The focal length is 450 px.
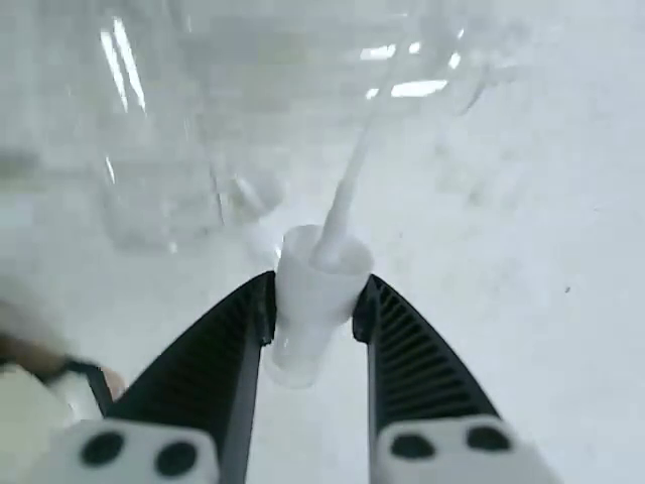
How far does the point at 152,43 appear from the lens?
177 millimetres

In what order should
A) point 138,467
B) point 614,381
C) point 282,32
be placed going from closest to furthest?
point 138,467, point 282,32, point 614,381

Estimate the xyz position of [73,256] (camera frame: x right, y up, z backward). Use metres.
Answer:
(-0.120, -0.007, -0.213)

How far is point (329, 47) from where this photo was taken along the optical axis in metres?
0.179

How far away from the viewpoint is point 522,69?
0.185 metres

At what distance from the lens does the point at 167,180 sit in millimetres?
198

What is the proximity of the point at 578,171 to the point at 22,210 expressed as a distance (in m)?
0.243

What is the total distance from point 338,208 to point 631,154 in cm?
12.7

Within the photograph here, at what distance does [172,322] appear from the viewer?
0.740 feet

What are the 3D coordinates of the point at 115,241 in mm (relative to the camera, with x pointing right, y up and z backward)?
(-99, 0, -209)

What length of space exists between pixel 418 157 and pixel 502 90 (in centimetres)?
4.2

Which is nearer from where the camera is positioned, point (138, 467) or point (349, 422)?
point (138, 467)

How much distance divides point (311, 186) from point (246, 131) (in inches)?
1.41

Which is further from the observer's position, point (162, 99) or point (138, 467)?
point (162, 99)

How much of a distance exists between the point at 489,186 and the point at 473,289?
0.171ft

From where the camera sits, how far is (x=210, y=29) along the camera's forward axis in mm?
175

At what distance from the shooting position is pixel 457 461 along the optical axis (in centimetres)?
7.1

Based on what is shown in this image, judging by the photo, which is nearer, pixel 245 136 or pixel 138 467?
pixel 138 467

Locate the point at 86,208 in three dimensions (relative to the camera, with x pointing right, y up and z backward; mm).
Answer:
(-109, 15, -204)

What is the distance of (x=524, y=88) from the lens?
18.7 cm

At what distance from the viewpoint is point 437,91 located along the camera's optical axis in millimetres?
187

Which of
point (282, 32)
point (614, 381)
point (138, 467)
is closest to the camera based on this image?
point (138, 467)

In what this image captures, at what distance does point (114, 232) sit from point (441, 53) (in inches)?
6.36
